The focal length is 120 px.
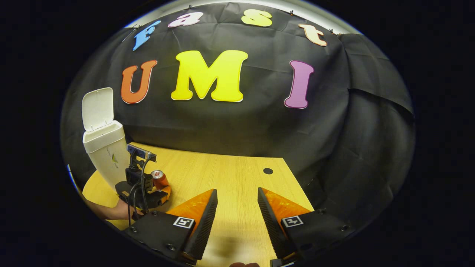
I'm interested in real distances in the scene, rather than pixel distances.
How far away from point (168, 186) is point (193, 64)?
1.920ft

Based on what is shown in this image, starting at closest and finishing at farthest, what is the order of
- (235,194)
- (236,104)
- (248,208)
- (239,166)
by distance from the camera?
(248,208) → (235,194) → (236,104) → (239,166)

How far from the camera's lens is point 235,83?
0.460 m

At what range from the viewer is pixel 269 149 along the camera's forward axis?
25.98 inches

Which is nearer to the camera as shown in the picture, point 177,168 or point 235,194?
point 235,194

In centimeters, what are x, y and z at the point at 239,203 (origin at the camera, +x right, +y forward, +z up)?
(0.3, 39.2, -28.9)

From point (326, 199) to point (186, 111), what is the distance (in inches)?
43.67

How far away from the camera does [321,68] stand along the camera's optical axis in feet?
1.350

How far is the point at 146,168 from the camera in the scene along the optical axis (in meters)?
0.466

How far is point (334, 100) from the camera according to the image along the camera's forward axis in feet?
1.608

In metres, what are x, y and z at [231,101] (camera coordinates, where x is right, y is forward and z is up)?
(-0.030, 0.500, 0.180)

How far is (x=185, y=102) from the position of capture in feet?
1.608

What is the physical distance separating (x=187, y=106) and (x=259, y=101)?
331mm

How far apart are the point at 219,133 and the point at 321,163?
753 mm

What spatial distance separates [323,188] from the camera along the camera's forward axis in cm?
62.2

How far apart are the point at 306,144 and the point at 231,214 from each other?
59.4 cm

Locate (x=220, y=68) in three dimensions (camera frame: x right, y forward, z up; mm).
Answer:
(-75, 423, 330)

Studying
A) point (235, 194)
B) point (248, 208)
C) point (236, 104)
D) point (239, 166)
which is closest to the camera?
point (248, 208)

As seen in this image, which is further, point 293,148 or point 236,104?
point 293,148

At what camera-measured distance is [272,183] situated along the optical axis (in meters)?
0.514

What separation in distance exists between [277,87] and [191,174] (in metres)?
0.614

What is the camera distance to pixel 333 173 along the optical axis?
0.573 metres
